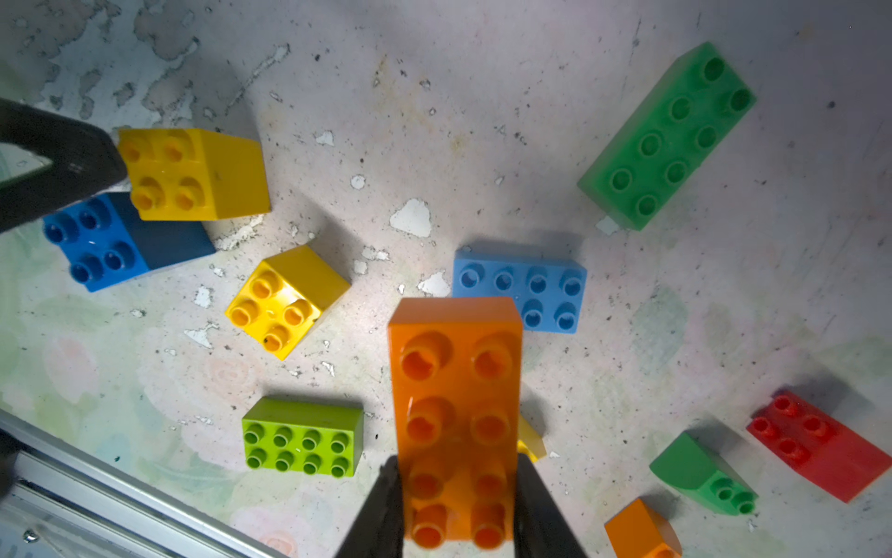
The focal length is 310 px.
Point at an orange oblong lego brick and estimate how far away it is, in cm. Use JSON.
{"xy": [453, 338], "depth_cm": 7.2}
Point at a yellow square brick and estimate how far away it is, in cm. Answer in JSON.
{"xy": [196, 171], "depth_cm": 12.0}
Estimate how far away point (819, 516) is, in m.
0.211
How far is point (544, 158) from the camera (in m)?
0.153
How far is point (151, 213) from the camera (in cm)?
12.5
